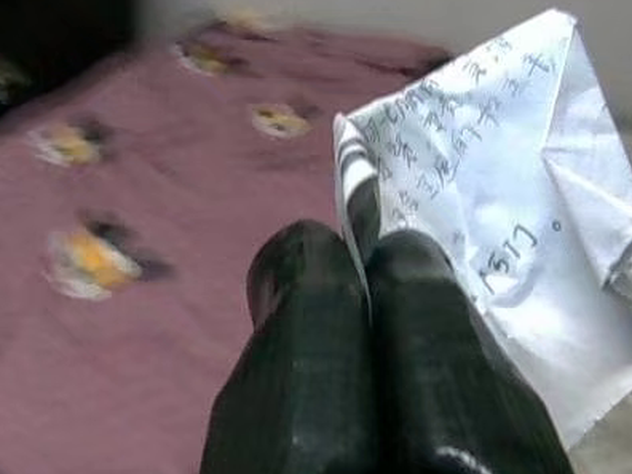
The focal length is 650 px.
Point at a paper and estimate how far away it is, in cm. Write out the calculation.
Position in the image: (497, 155)
Endpoints: (438, 70), (581, 436)
Size in the image = √((581 - 438)² + (436 - 70)²) = 393 px
Physical size ≈ 7.2 cm
Depth = focal length · physical size / size in the image = 650 · 7.2 / 393 = 11.9 cm
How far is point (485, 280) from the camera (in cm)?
12.2
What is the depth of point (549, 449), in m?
0.063
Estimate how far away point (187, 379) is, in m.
0.568
